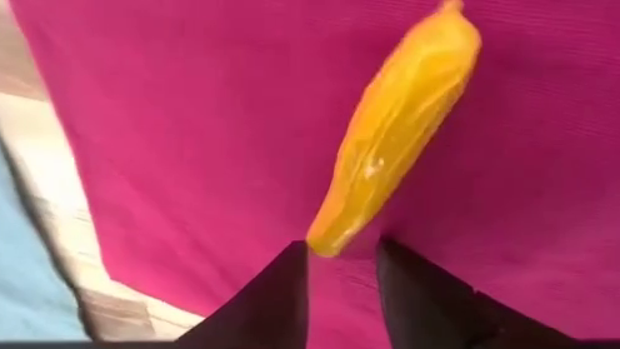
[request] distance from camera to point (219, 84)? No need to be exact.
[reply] Depth: 9 cm.
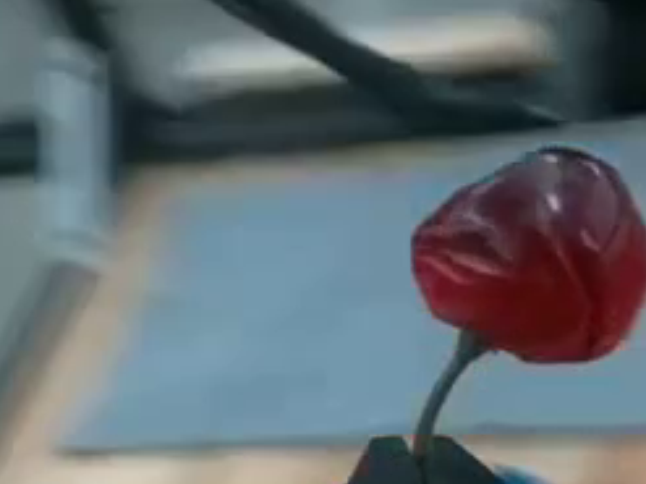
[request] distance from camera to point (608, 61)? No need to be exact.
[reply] Depth: 54 cm.
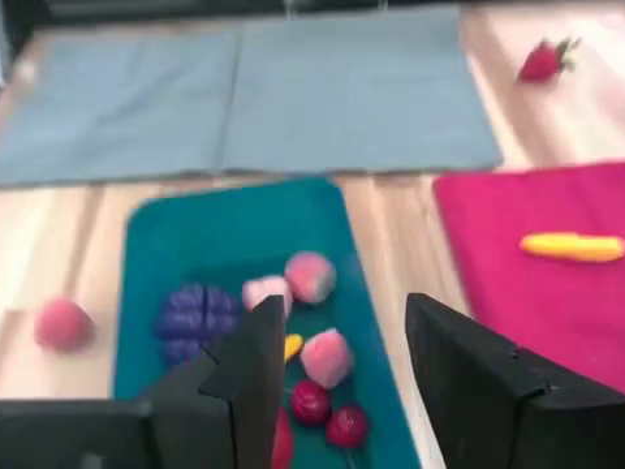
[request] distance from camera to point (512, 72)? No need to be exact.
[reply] Depth: 43 cm.
